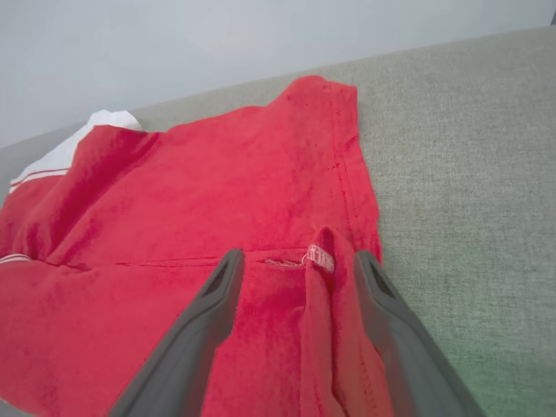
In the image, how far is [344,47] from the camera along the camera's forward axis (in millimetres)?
401

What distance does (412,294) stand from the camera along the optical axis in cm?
13.4

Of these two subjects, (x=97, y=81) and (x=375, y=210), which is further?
(x=97, y=81)

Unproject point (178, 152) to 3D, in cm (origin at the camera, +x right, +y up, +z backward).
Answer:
(-8.6, 4.8, -25.0)

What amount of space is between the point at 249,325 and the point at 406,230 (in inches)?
3.81

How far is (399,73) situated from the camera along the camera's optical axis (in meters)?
0.228

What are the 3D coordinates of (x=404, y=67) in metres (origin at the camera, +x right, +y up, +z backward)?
(0.106, 0.118, -0.231)

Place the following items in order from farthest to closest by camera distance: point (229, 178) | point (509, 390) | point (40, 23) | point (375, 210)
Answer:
point (40, 23)
point (229, 178)
point (375, 210)
point (509, 390)

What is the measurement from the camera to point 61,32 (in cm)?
44.2

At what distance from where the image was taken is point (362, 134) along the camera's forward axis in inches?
7.84

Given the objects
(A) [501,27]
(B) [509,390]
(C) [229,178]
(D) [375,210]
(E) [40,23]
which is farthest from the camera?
(E) [40,23]

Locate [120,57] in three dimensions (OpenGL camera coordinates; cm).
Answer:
(-25.6, 24.6, -46.8)

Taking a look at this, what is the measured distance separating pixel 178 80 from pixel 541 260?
52.7cm

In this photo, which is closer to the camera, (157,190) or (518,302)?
(518,302)

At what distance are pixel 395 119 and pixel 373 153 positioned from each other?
3.6 centimetres

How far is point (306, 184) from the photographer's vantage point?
178mm

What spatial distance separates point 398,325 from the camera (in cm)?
7.3

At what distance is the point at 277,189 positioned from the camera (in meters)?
0.183

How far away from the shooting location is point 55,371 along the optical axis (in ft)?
0.566

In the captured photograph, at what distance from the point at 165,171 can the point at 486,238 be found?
0.228 m

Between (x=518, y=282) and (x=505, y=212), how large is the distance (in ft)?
0.122

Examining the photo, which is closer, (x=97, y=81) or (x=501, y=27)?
(x=501, y=27)

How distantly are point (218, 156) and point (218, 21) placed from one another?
0.922 feet
